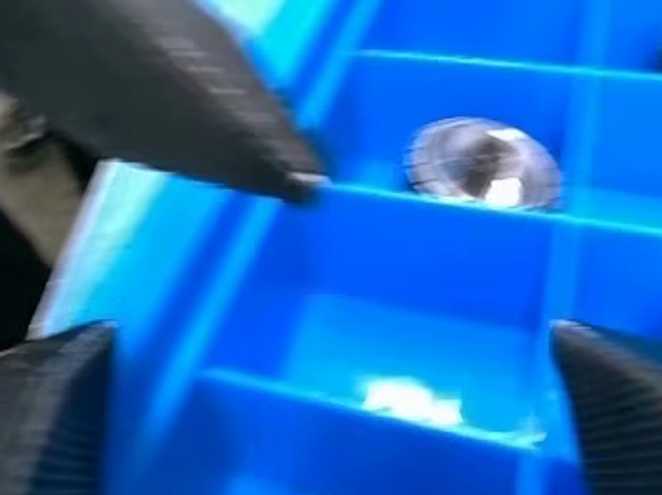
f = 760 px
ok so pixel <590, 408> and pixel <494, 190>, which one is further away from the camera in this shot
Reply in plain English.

Pixel <494, 190> sits farther back.

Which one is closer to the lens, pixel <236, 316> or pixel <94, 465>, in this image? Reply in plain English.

The nearer one is pixel <94, 465>.

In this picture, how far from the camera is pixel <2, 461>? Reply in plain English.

Roughly 66 mm from the viewpoint.

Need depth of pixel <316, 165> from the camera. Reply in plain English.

Close to 80 mm.

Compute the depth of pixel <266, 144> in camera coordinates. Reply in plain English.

It's about 80 mm away.

